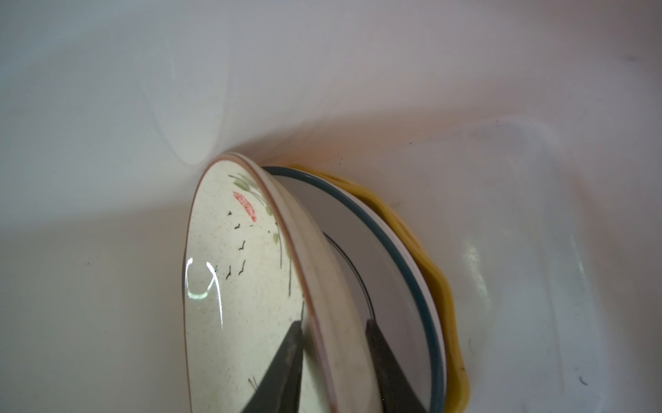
end effector to the cream floral plate at pixel (229,285) axial (inches) = 2.0
the cream floral plate at pixel (229,285) horizontal side vs hand = left
